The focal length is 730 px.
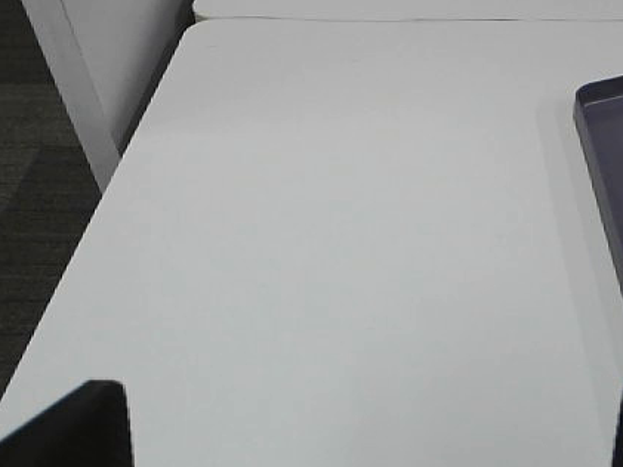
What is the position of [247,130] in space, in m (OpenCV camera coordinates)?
(-0.050, -0.082, 0.587)

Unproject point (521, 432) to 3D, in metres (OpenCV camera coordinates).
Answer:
(0.117, 0.111, 0.399)

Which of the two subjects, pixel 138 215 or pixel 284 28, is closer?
pixel 138 215

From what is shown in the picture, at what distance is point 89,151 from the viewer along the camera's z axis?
609mm

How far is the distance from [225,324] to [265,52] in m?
0.287

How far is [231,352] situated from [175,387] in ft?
0.125

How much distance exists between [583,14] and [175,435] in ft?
1.657

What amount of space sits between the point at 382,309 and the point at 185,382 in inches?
5.02

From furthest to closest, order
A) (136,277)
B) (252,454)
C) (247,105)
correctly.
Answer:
(247,105)
(136,277)
(252,454)

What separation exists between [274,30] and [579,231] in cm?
34.0

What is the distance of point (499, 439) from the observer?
0.397 meters

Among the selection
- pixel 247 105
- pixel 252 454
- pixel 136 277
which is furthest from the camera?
pixel 247 105

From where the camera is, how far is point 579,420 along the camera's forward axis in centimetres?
39.9

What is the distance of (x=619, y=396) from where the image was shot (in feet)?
1.331

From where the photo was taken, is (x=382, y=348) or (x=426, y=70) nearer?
(x=382, y=348)

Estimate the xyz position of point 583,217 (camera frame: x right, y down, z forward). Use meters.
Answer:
(0.189, -0.011, 0.495)

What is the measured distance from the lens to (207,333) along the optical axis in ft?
1.524

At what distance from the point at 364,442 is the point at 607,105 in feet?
1.123

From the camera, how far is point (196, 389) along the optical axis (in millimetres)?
439

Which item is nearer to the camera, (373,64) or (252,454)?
(252,454)

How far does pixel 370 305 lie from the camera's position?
465mm

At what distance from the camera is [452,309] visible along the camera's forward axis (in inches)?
17.99

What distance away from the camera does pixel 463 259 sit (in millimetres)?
482
